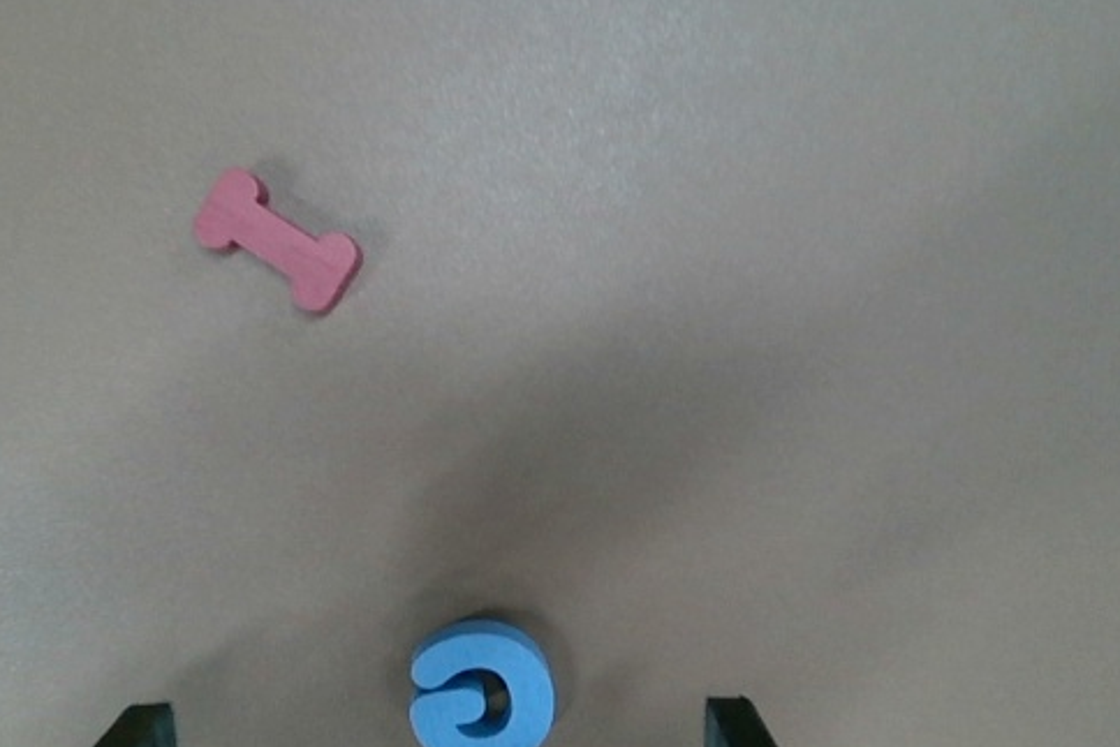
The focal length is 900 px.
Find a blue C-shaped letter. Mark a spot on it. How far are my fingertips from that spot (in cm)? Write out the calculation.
Where the fingertips would meet: at (444, 713), depth ≈ 16.4 cm
Blue C-shaped letter: at (468, 741), depth ≈ 19.2 cm
Forward = object depth - fingertip depth = 19.2 - 16.4 = 2.8 cm
Right of the fingertips ≈ 0.3 cm
Down from the fingertips ≈ 1.6 cm
Distance = √(forward² + right² + down²) = √(2.8² + 0.3² + 1.6²) = 3.2 cm
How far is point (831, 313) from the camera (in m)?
0.187
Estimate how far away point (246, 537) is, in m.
0.194
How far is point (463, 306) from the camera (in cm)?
18.8
